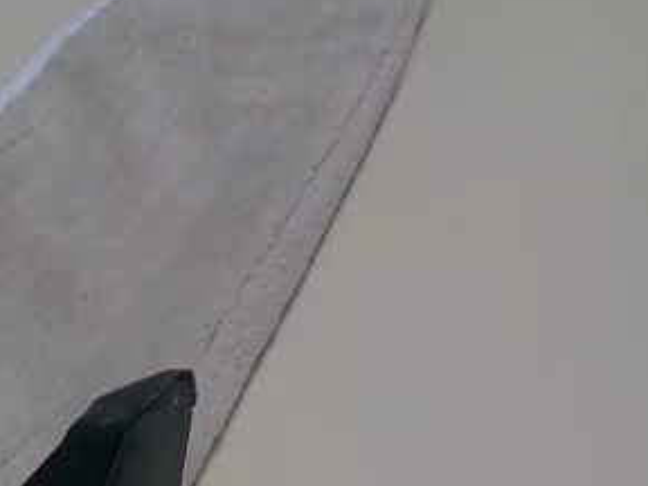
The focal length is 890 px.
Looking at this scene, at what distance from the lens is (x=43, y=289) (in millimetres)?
222

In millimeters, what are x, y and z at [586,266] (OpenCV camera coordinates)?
(70, 7, 233)

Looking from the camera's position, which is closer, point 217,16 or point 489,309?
point 489,309

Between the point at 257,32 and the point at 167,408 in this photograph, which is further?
the point at 257,32

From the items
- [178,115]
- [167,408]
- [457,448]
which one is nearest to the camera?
[167,408]

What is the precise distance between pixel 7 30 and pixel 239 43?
10.4 centimetres

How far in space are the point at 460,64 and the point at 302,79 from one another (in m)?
0.059

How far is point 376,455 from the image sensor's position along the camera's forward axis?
19.3cm

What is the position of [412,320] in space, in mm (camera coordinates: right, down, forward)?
(22, 20, 222)

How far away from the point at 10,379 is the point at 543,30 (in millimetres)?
222

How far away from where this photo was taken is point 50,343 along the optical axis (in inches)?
8.26

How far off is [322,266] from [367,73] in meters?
0.087

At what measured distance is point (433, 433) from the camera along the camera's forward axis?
0.196m

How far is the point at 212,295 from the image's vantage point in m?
0.222

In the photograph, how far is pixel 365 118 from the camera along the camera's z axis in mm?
280

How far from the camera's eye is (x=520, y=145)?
0.275 meters

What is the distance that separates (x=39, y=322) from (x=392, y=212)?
10.0 centimetres

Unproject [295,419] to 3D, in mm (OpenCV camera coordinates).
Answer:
(-6, 41, 201)

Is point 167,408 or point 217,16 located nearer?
point 167,408

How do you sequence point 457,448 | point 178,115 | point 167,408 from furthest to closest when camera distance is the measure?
1. point 178,115
2. point 457,448
3. point 167,408

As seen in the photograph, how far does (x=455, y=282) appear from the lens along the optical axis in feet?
0.761

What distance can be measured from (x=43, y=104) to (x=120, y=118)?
2.7 centimetres

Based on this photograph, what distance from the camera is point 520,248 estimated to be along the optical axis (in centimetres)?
24.0
